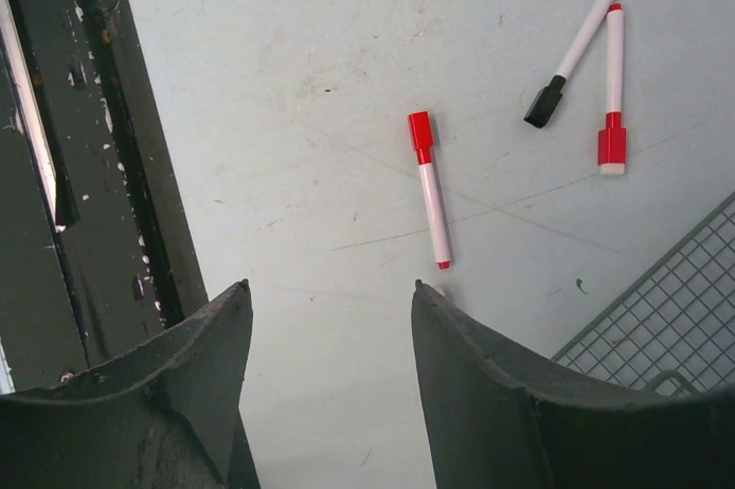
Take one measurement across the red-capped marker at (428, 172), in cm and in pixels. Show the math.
Real size ~ 10.5 cm
Opposite edges: (417, 112), (447, 268)
Size in the image = sqrt((447 - 417)**2 + (268 - 112)**2) = 159 px
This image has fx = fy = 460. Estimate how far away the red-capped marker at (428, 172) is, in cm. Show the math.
Depth = focal length * real size / size in the image = 460 * 10.5 / 159 = 30.4 cm
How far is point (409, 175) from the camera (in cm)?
31.2
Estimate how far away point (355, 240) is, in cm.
31.6
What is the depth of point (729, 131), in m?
0.302
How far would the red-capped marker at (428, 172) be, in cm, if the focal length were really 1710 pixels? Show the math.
Depth = focal length * real size / size in the image = 1710 * 10.5 / 159 = 112.9 cm
